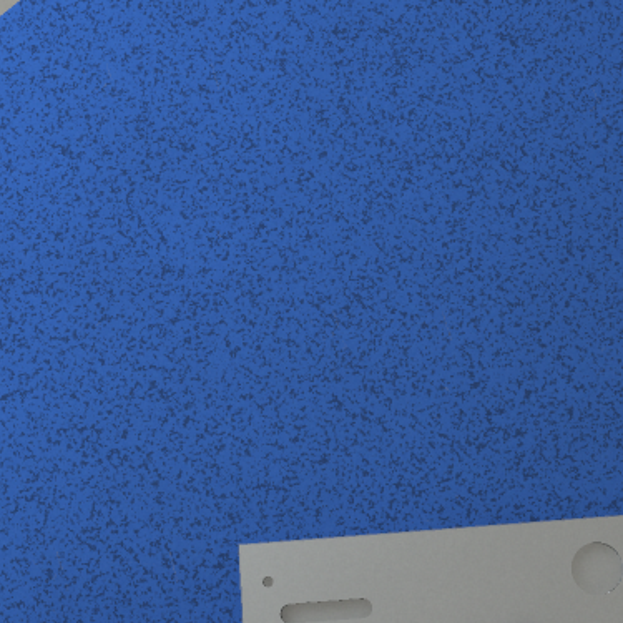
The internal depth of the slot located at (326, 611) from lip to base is 5 mm.
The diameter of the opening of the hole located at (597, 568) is 22 mm.
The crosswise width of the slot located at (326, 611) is 8 mm.
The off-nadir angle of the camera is 15 degrees.
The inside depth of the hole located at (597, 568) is 4 mm.
